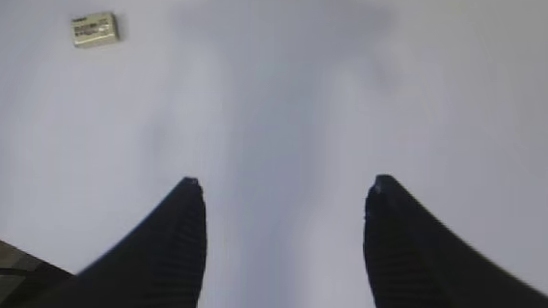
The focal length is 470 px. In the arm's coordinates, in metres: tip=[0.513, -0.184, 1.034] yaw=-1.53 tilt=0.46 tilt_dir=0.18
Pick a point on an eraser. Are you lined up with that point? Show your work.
Eraser: pixel (95, 28)
Spot straight below the gripper: (297, 133)
Gap right in the image ≈ -0.156 m
Gap up in the image ≈ 0.081 m
Image right, in the arm's axes = (cos(yaw), sin(yaw)) = (cos(-1.53), sin(-1.53)) = (0.041, -0.999)
Image up, in the arm's axes = (-sin(yaw), cos(yaw)) = (0.999, 0.041)
Move = gap right * image right + gap up * image up = -0.156 * (0.041, -0.999) + 0.081 * (0.999, 0.041) = (0.075, 0.159) m
New position = tip + move = (0.513, -0.184) + (0.075, 0.159) = (0.588, -0.025) m
Length of the move = sqrt(0.075^2 + 0.159^2) = 0.176 m
Lined up (within 0.02 m)? 0.176 >= 0.02, so no
